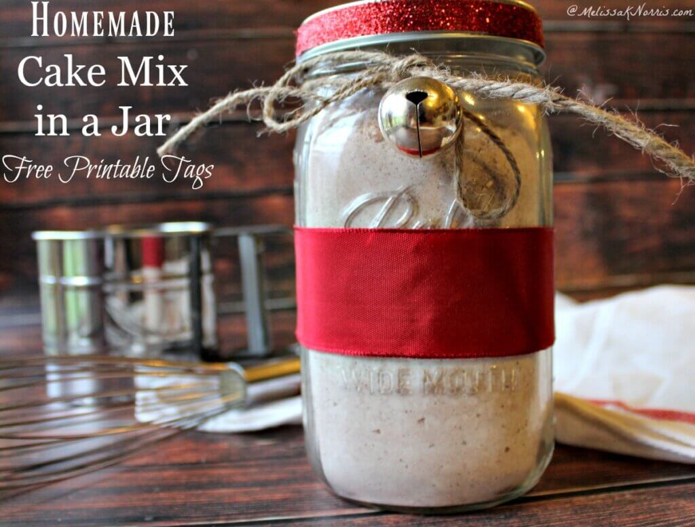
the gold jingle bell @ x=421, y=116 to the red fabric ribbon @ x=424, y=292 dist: 68 mm
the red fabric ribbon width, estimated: 48 mm
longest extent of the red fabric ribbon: 97 mm
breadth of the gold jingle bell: 30 mm
